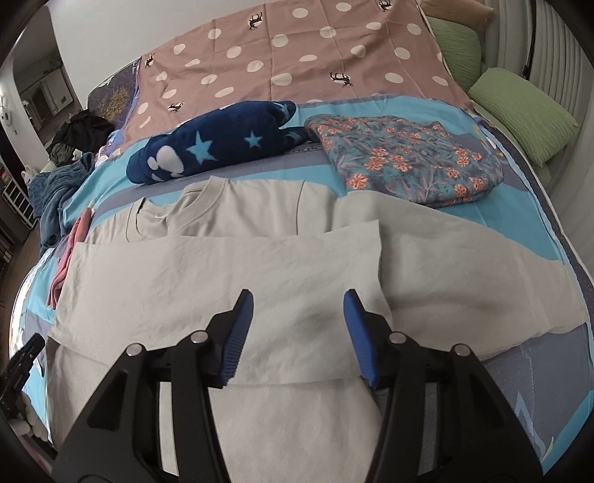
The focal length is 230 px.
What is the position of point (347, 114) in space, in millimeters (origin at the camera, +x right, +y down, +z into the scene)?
(135, -319, 535)

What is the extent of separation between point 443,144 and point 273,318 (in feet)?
1.05

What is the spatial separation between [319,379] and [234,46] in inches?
44.36

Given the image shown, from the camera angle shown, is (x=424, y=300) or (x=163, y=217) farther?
(x=163, y=217)

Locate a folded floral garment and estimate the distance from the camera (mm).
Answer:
[404, 156], 236 mm

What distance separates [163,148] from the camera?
339mm

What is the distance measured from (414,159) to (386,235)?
0.398 feet

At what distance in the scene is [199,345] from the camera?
0.07 m

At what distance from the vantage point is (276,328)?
0.532ft

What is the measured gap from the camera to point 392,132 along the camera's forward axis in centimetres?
32.5

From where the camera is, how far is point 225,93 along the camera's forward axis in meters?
0.64

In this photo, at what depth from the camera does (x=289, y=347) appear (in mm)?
150

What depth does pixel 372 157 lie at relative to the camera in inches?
9.17

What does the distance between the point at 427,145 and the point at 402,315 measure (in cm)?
24.9

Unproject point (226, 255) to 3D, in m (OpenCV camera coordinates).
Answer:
(-0.067, 0.019, 0.209)

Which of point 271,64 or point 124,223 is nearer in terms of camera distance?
point 124,223

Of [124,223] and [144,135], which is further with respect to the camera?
[144,135]

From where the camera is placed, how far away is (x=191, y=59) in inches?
28.93
